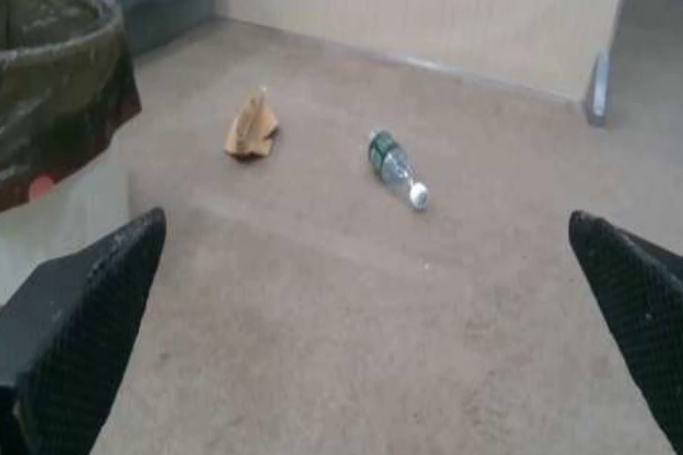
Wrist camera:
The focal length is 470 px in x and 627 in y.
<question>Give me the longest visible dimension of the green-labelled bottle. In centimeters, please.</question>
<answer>15.3 cm</answer>
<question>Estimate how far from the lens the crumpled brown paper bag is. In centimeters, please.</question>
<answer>95.3 cm</answer>
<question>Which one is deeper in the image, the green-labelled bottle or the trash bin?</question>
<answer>the green-labelled bottle</answer>
